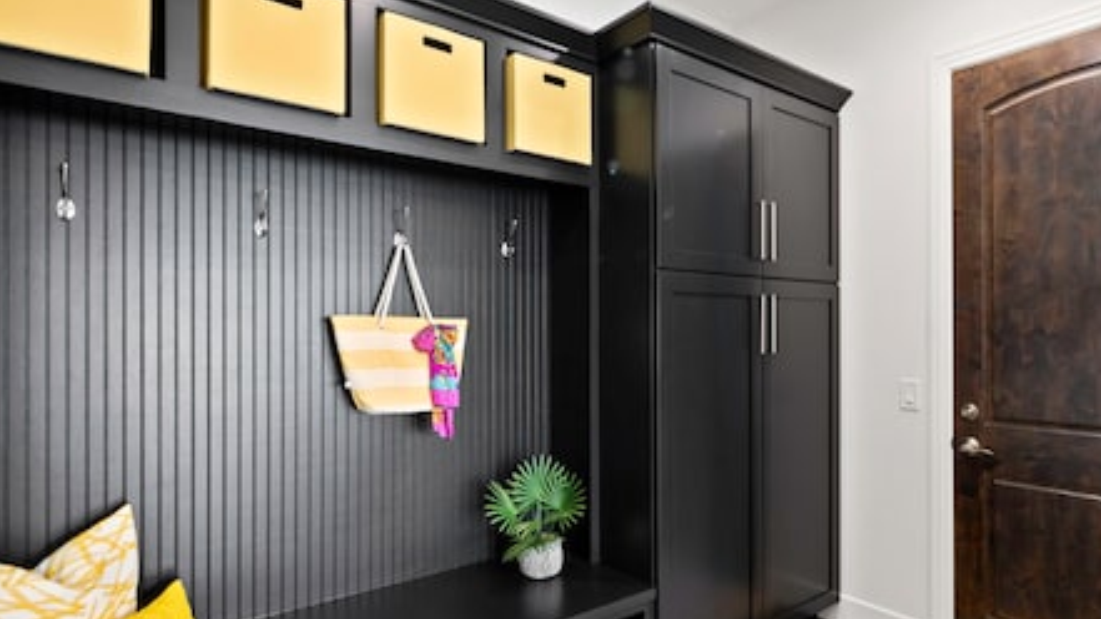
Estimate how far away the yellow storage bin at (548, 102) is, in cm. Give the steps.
Edges: (548, 61), (548, 158)
Real span: about 31.0 cm
Span in pixels = 158 - 61 = 97 px
Focal length: about 670 px
Distance = focal length * real span / span in pixels = 670 * 31.0 / 97 = 214.1 cm
